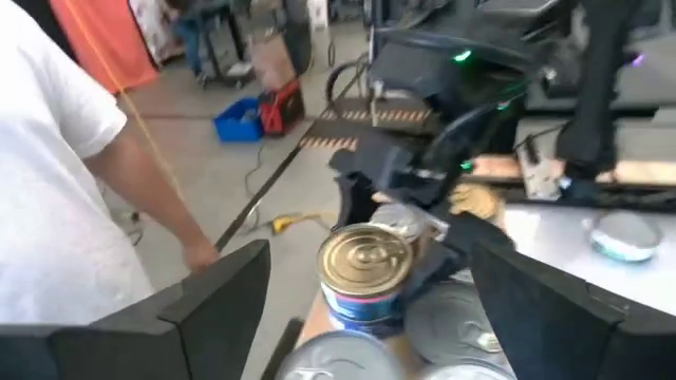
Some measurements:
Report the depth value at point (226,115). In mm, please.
Approximately 3183 mm.

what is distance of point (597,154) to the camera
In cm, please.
I'd say 54.3 cm.

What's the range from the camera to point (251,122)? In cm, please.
Somewhere near 294.2 cm.

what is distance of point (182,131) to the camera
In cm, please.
I'd estimate 343.1 cm.

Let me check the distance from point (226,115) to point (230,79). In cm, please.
About 136.1 cm apart.

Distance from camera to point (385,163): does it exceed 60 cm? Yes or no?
No

